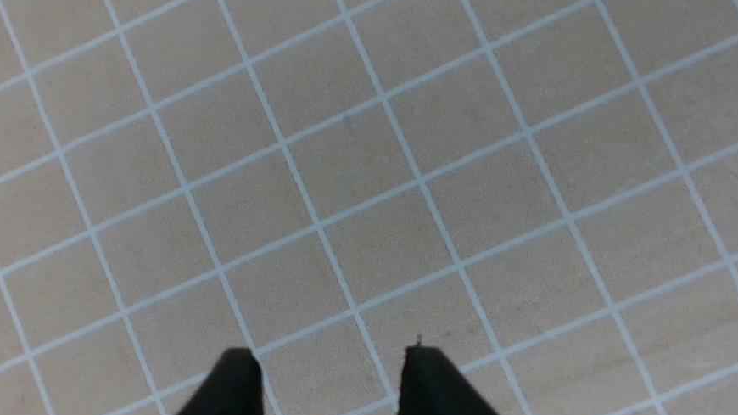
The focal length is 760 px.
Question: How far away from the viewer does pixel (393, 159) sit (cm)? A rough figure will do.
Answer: 33

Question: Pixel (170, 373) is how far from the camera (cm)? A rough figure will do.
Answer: 33

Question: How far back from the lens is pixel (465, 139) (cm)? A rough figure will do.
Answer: 33

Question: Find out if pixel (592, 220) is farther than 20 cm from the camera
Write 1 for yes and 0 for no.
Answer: 1

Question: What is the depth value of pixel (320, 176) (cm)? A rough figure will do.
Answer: 33

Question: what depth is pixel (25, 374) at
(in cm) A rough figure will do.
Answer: 33

